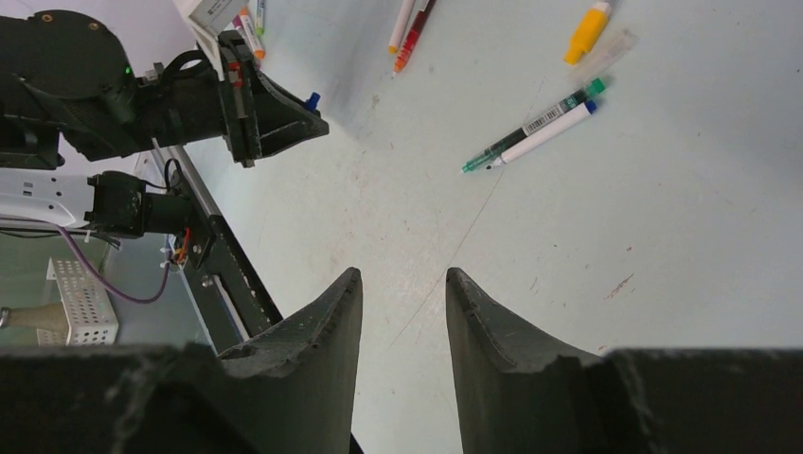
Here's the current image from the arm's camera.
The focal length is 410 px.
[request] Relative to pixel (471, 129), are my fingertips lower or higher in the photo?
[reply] lower
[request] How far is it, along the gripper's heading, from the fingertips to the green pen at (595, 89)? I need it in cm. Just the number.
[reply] 16.1
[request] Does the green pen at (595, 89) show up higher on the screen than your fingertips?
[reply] yes
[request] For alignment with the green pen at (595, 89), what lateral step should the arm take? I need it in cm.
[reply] 12.7 to the right
